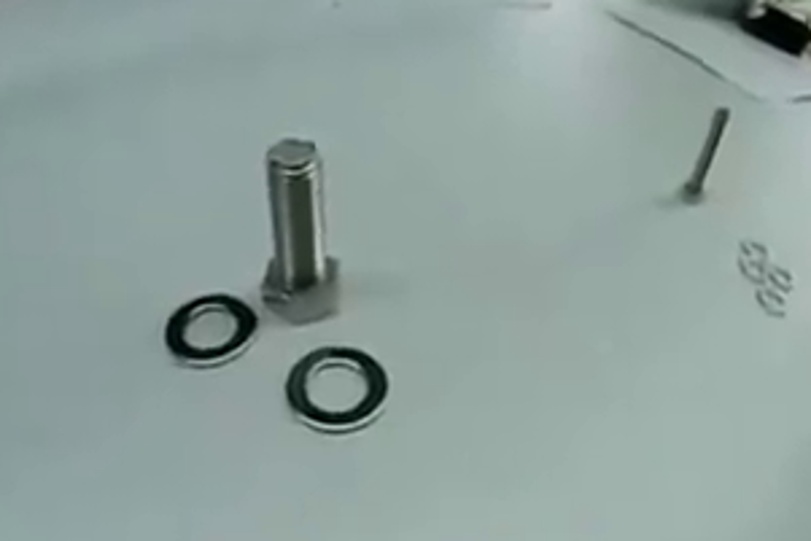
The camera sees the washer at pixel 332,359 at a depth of 21.7 cm.
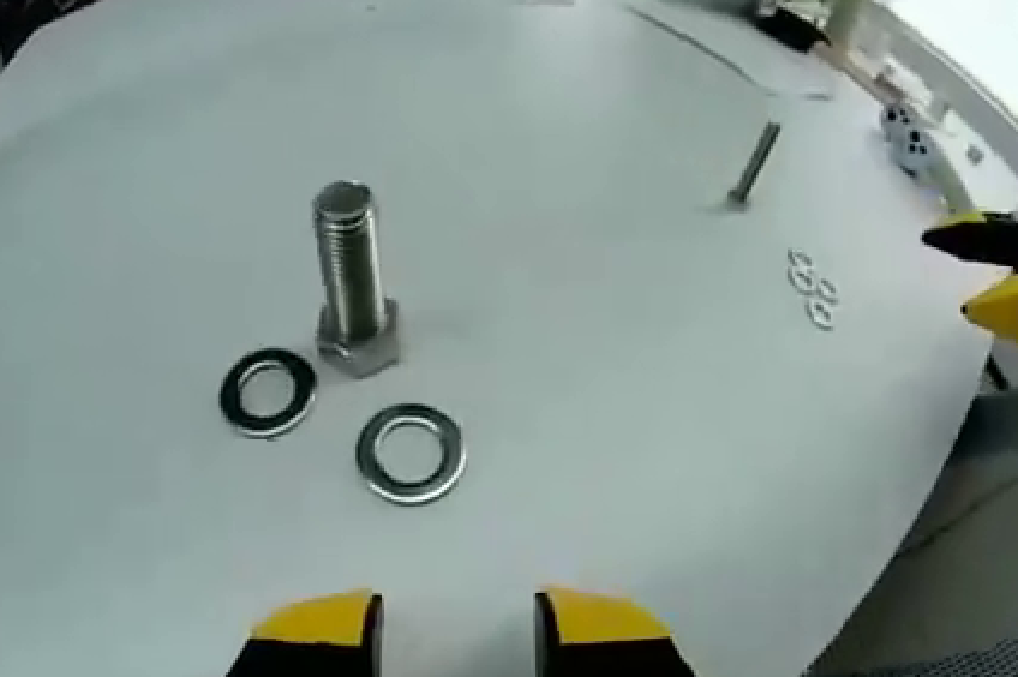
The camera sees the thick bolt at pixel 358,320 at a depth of 17.3 cm.
